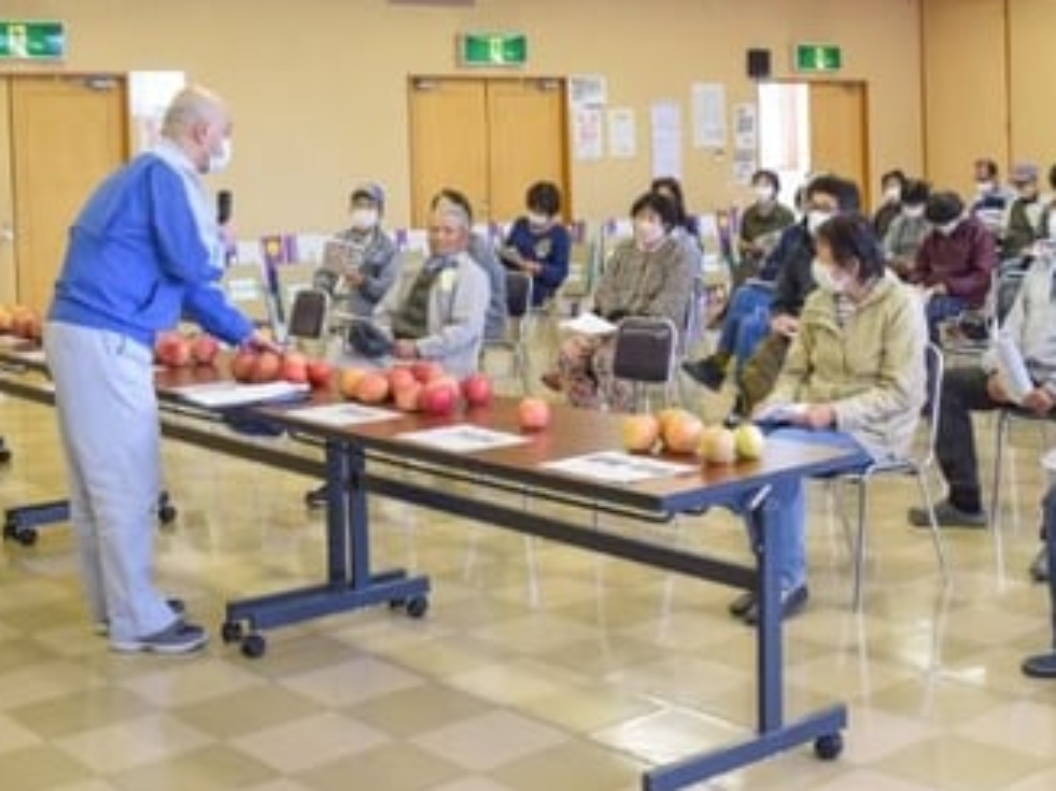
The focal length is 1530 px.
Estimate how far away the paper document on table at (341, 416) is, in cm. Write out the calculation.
Edges: (291, 418), (393, 410)
Real size ≈ 28.0 cm
Apparent size = √((393 - 291)² + (418 - 410)²) = 102 px
Depth = focal length × real size / apparent size = 1530 × 28.0 / 102 = 420.0 cm
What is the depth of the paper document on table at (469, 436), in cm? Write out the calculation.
Edges: (397, 438), (525, 438)
Real size ≈ 32.1 cm
Apparent size = 525 - 397 = 128 px
Depth = focal length × real size / apparent size = 1530 × 32.1 / 128 = 383.7 cm
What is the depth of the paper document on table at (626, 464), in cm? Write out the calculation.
Edges: (543, 466), (692, 466)
Real size ≈ 33.2 cm
Apparent size = 692 - 543 = 149 px
Depth = focal length × real size / apparent size = 1530 × 33.2 / 149 = 340.9 cm
